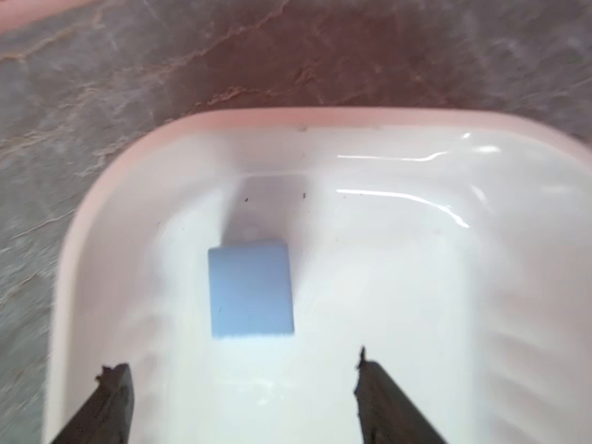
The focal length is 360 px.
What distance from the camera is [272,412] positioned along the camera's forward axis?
0.17 m

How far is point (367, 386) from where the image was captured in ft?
0.32

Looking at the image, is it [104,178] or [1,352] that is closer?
[104,178]

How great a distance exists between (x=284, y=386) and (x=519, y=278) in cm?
10.1

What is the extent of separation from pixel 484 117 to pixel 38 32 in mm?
197

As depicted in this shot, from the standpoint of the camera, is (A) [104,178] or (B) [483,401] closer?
(A) [104,178]

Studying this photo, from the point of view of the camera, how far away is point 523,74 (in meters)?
0.17

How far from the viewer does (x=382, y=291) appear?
169 millimetres

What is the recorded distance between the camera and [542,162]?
0.11 meters

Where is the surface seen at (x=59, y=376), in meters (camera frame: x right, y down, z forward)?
(-0.066, 0.040, 0.097)

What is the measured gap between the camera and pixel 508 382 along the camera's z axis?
0.16 m

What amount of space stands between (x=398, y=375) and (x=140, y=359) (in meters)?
0.11

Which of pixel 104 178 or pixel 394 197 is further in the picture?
pixel 394 197

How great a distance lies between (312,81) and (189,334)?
0.12m

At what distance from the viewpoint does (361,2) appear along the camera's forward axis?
17.0 centimetres

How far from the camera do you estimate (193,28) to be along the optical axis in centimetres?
16.4

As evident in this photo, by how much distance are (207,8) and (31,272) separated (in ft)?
0.48

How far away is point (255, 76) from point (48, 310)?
0.464ft

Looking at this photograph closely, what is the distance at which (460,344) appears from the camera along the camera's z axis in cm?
17.2

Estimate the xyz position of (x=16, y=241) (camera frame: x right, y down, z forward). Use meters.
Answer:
(-0.134, 0.009, 0.157)

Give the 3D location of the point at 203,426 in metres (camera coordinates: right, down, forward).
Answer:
(-0.042, 0.082, 0.163)
